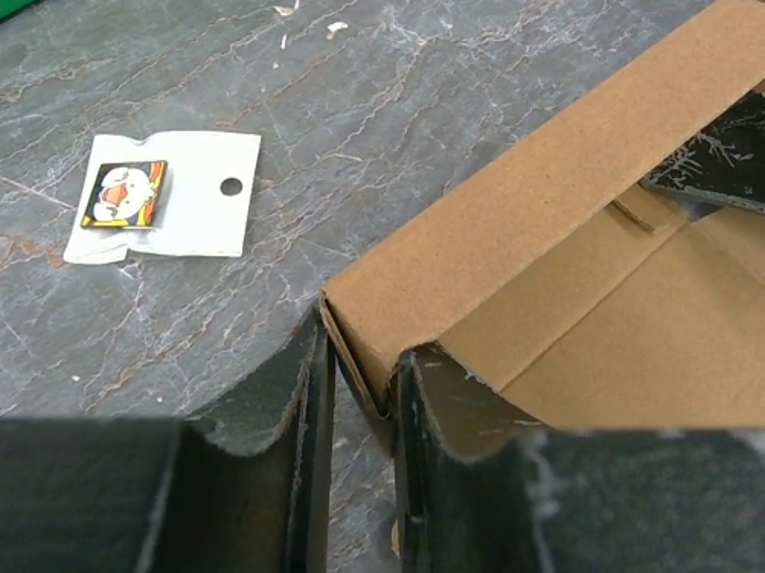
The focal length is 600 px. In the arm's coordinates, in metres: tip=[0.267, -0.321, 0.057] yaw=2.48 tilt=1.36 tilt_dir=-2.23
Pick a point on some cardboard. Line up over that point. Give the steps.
Cardboard: at (605, 310)
Going straight down, the gripper lands at: (364, 317)
Gap right in the picture ≈ 0.076 m
Gap up in the picture ≈ 0.017 m
Picture right, in the arm's axes = (cos(yaw), sin(yaw)) = (cos(2.48), sin(2.48)) = (-0.789, 0.614)
Picture up, in the arm's axes = (-sin(yaw), cos(yaw)) = (-0.614, -0.789)
Move = gap right * picture right + gap up * picture up = 0.076 * (-0.789, 0.614) + 0.017 * (-0.614, -0.789) = (-0.070, 0.033) m
New position = tip + move = (0.267, -0.321) + (-0.070, 0.033) = (0.197, -0.288) m
Length of the move = sqrt((-0.070)^2 + 0.033^2) = 0.077 m
Lined up to begin with (within 0.02 m)? 0.077 >= 0.02, so no
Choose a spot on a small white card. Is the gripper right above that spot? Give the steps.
Small white card: at (203, 195)
Going straight down, the gripper lands at: (364, 317)
Gap right in the picture ≈ -0.058 m
Gap up in the picture ≈ 0.060 m
Picture right, in the arm's axes = (cos(yaw), sin(yaw)) = (cos(2.48), sin(2.48)) = (-0.789, 0.614)
Picture up, in the arm's axes = (-sin(yaw), cos(yaw)) = (-0.614, -0.789)
Move = gap right * picture right + gap up * picture up = -0.058 * (-0.789, 0.614) + 0.060 * (-0.614, -0.789) = (0.009, -0.083) m
New position = tip + move = (0.267, -0.321) + (0.009, -0.083) = (0.276, -0.404) m
Length of the move = sqrt(0.009^2 + (-0.083)^2) = 0.083 m
Lined up (within 0.02 m)? 0.083 >= 0.02, so no
